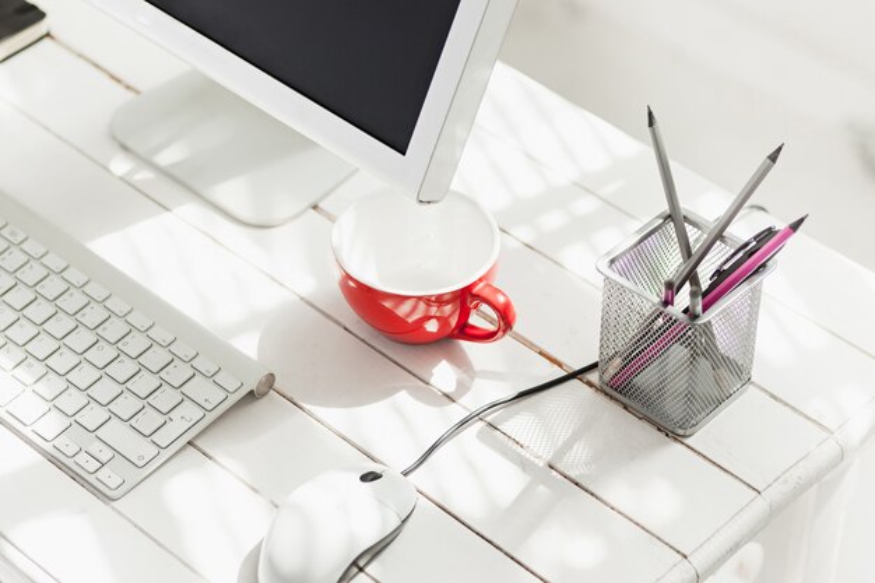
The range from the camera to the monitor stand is 1.34 metres.
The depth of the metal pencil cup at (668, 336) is 1.14 metres.
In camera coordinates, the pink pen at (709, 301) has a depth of 1.14 metres.
